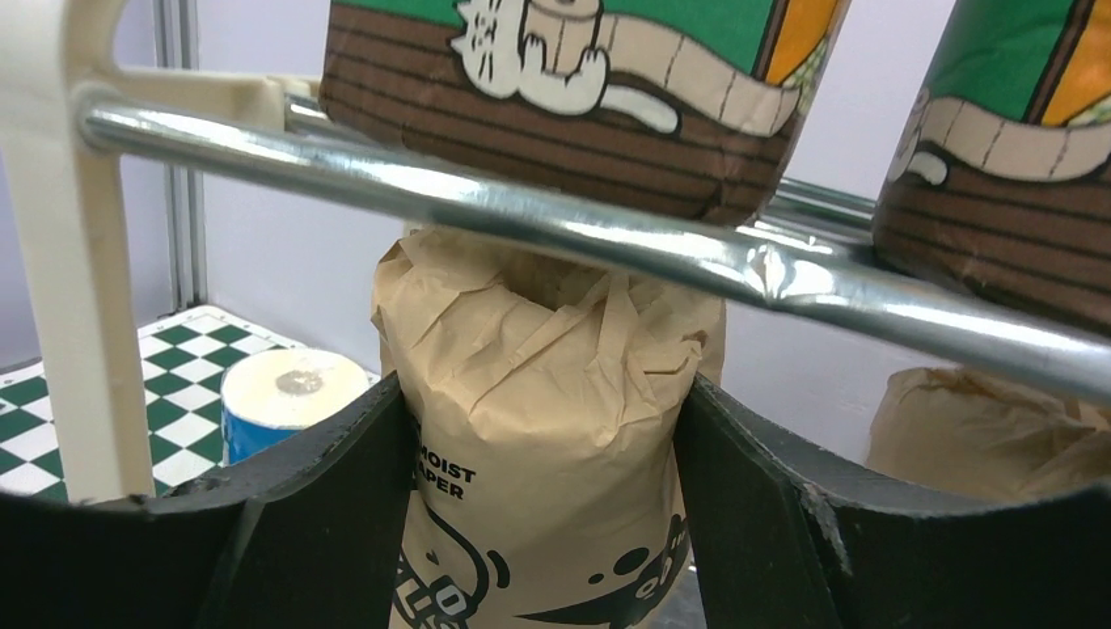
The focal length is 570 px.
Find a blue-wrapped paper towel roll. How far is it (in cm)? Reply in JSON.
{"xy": [287, 387], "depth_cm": 44.2}
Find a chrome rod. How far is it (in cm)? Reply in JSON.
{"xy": [777, 275], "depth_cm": 8.6}
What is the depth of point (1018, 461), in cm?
14.3
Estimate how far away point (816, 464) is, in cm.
8.3
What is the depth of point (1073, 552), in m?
0.038
